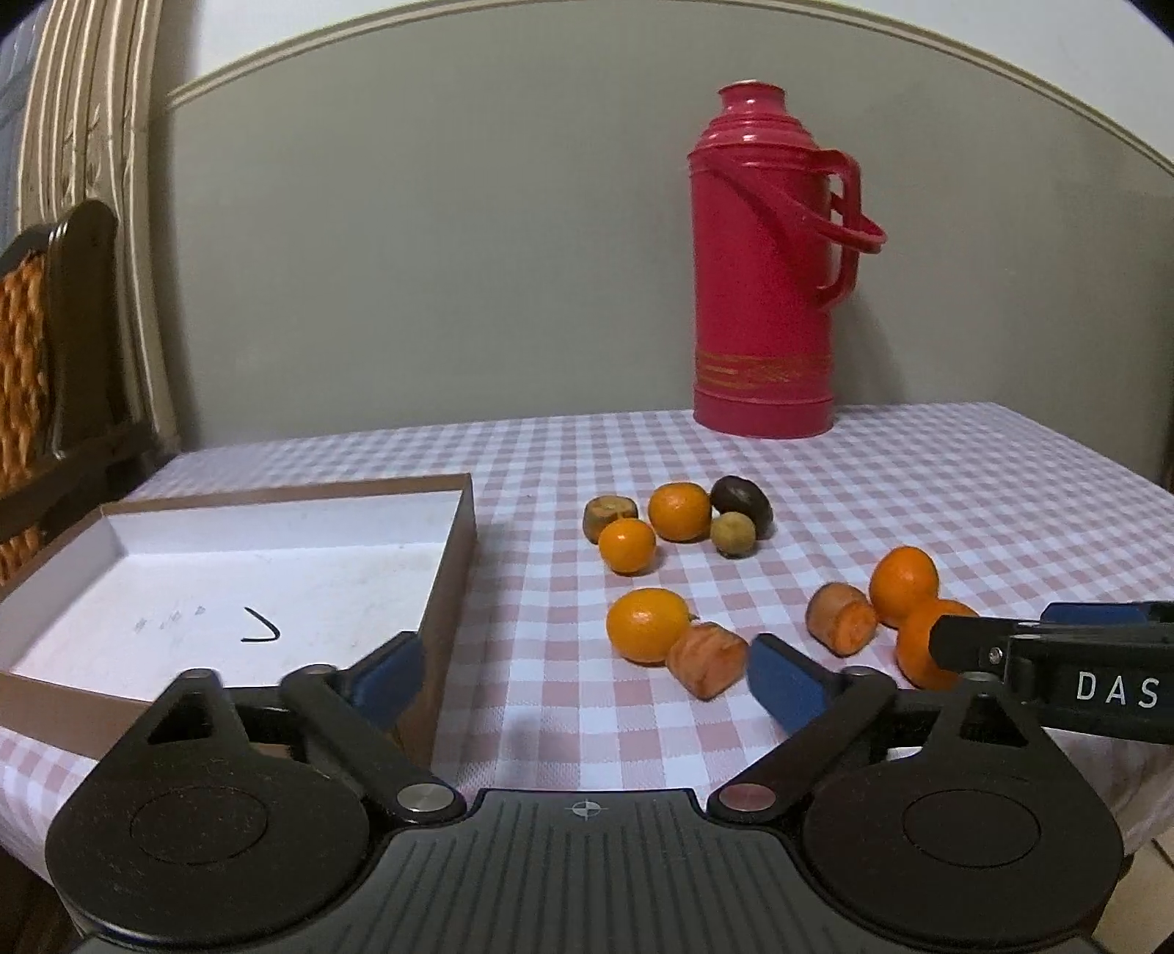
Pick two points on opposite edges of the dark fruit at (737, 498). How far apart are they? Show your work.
Actual size ≈ 4.2 cm
Edges: (714, 483), (772, 521)
Size in the image = √((772 - 714)² + (521 - 483)²) = 69 px
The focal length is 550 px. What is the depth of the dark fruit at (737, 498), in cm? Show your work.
Depth = focal length · actual size / size in the image = 550 · 4.2 / 69 = 33.5 cm
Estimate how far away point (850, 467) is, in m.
0.43
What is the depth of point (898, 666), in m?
0.20
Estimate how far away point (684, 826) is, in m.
0.06
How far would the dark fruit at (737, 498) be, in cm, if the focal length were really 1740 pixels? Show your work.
Depth = focal length · actual size / size in the image = 1740 · 4.2 / 69 = 105.9 cm
